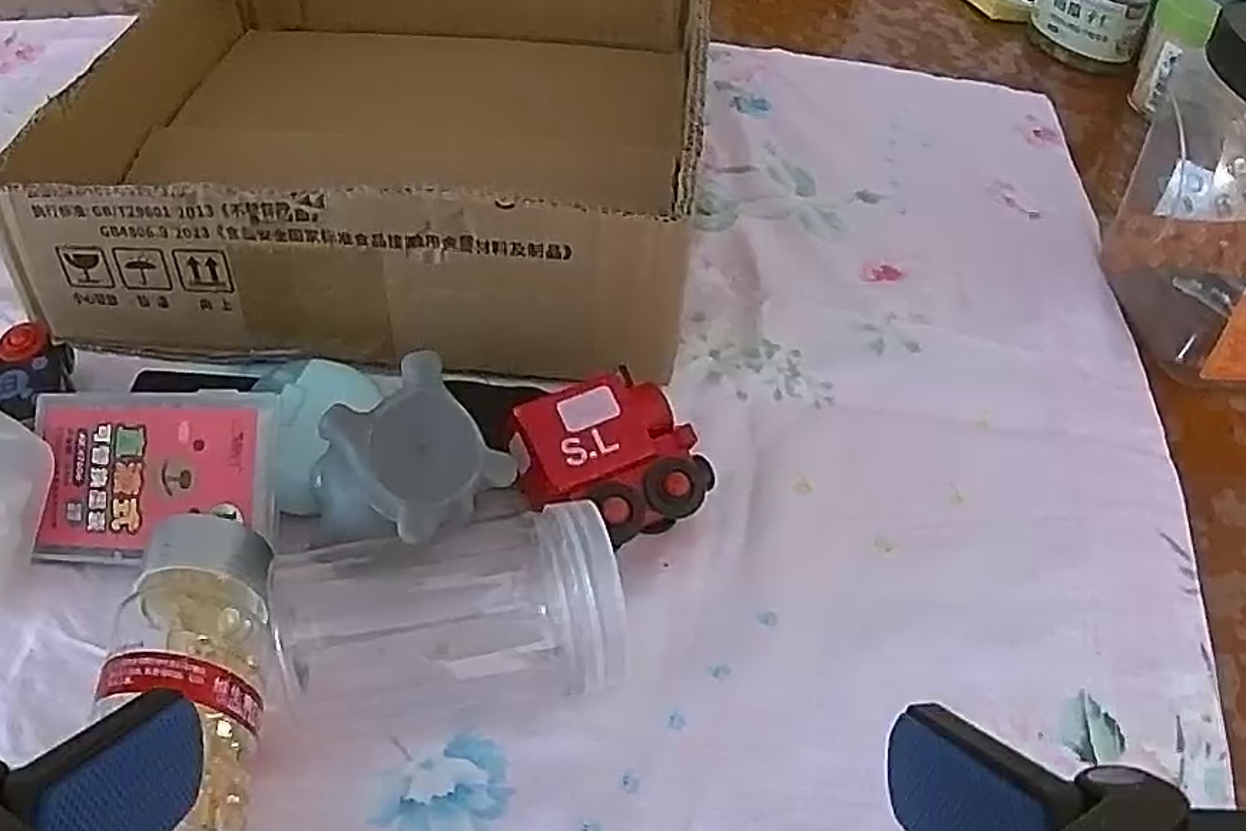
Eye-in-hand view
In image coordinates, is the pink card pack at (135, 462) located right or left of the cardboard box at (365, 145)?
left

Which vertical direction in the frame gets the pink card pack at (135, 462) over to the cardboard box at (365, 145)?
up

Along the camera's axes, how far is it from the red toy train at (603, 442) to the cardboard box at (365, 145) in each of left/right, up/down and forward/back? (in centimetres) Roughly is fine.
left 10cm, up 13cm, forward 14cm

